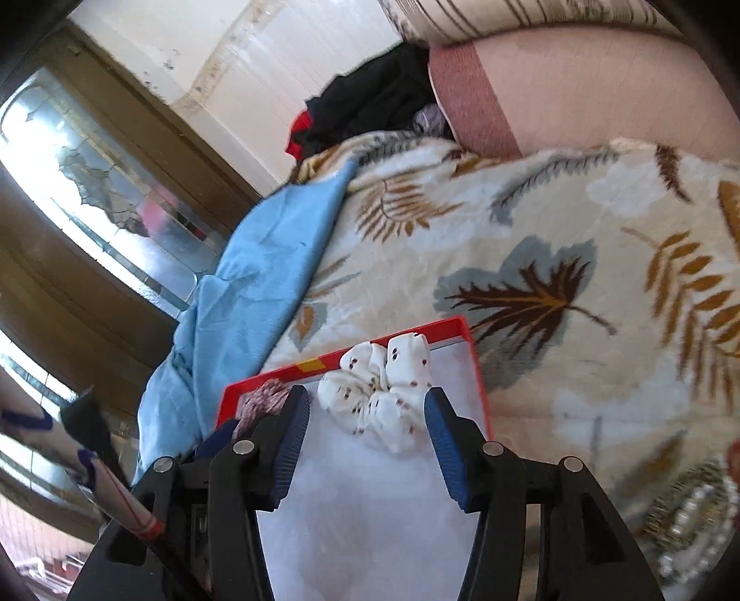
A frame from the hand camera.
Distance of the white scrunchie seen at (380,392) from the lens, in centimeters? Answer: Depth: 17.3 cm.
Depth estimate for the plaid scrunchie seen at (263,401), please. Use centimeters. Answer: That's 25.3 cm.
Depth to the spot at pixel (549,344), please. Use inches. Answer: 6.5 in, roughly.
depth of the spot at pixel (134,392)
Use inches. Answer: It's about 28.1 in away.
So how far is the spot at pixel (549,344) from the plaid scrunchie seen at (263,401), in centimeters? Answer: Estimated: 24.9 cm.
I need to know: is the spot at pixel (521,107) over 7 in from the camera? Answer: Yes.
